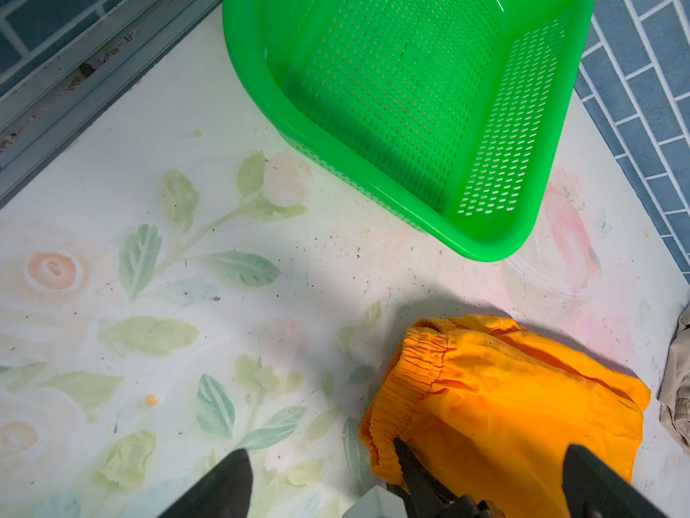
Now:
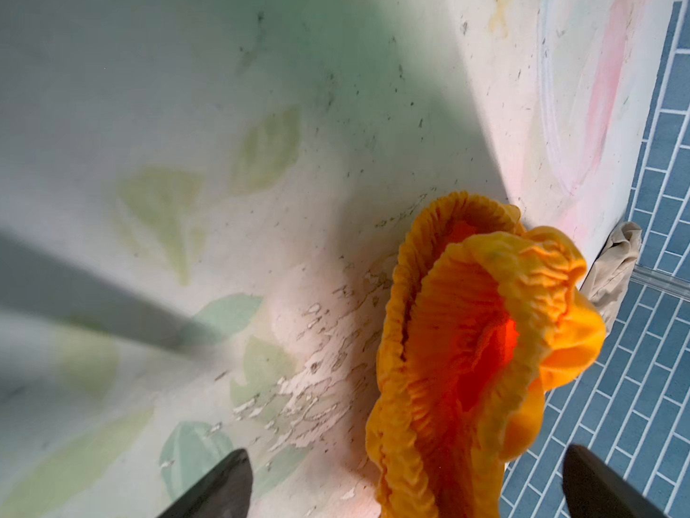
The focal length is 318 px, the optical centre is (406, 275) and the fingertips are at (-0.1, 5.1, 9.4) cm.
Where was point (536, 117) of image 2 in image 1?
[505, 265]
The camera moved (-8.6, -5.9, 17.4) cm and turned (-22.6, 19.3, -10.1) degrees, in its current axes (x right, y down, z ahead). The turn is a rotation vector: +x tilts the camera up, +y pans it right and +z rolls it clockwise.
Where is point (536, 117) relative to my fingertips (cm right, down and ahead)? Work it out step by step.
In image 1: (505, 265)
Lens distortion: small
Without the rotation = (505, 265) rotated by (22.6, -19.3, 10.1) degrees = (409, 143)
Parallax in x = 409 − 536 = -127 px
Pixels from centre = 409 − 406 = 3 px
Depth = (focal length × move right − pixels from centre × move ahead) ÷ parallax = (318 × (-8.6) − 3 × 17.4) ÷ (-127) = (-2734.8 − 52.2) ÷ (-127) = -2787 ÷ (-127) = 21.9 cm
Right of the camera ≈ 9.0 cm
Down from the camera ≈ -10.2 cm
Offset = (right, down, depth) − fingertips = (9.0, -10.2, 21.9) − (-0.1, 5.1, 9.4) = (9.1, -15.3, 12.5) cm
If I closed now, would that point be between the fingertips? no
